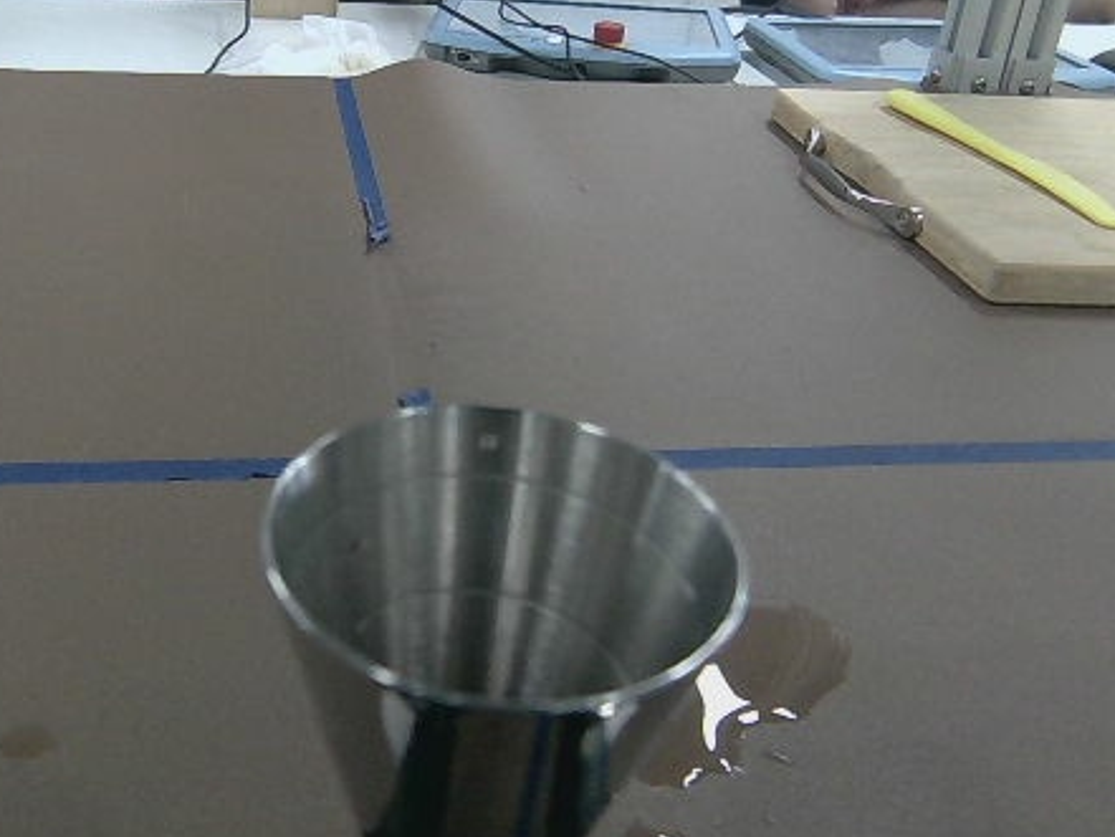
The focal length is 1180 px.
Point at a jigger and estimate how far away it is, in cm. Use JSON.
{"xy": [496, 603], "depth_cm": 14.9}
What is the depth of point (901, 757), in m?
0.25
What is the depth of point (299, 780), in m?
0.23
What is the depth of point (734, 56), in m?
1.09
